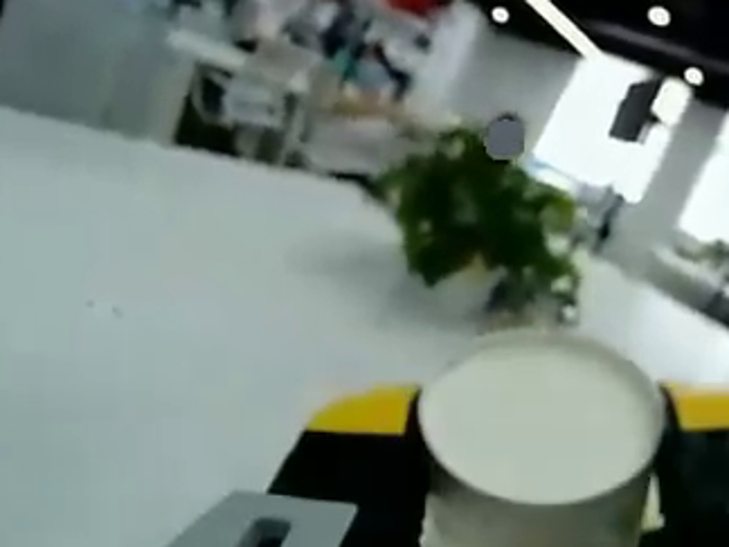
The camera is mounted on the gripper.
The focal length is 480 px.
Does point x=376, y=1 appear closer to the camera than point x=174, y=46 in this picture?
Answer: No
How far do you reckon point x=691, y=169 is from point x=174, y=46?
Answer: 5.0 meters
dist point x=187, y=86 to point x=653, y=3?
Answer: 3.9 meters
From this vantage point, how far off is point x=187, y=86?
Answer: 2.5 meters
Is point x=691, y=169 in excess of 10 meters from the lens?
Answer: No
Say the depth of point x=601, y=41.
Answer: 4.6 meters
